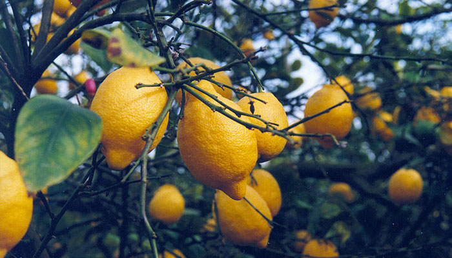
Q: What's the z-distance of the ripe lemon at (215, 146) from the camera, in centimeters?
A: approx. 39.9 cm
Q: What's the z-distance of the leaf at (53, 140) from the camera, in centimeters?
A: approx. 31.5 cm
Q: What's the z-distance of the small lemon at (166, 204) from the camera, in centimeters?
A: approx. 78.6 cm
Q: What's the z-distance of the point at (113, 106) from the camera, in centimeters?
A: approx. 37.7 cm
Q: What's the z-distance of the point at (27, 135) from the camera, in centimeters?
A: approx. 30.9 cm
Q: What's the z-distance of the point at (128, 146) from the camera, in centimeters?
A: approx. 38.8 cm
